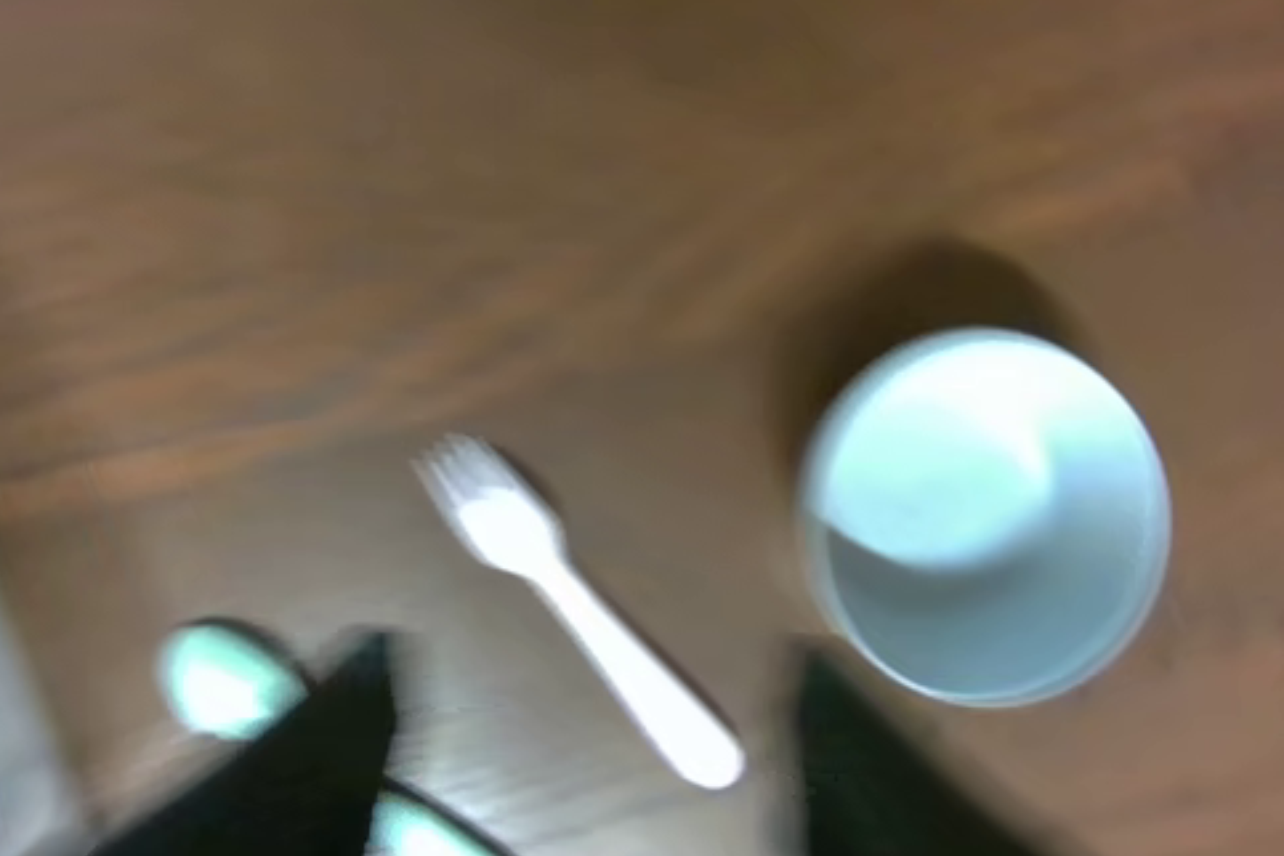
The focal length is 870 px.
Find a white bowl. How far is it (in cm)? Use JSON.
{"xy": [984, 506], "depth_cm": 32.3}
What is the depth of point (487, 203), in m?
0.311
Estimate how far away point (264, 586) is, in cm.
30.8
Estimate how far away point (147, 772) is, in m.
0.307
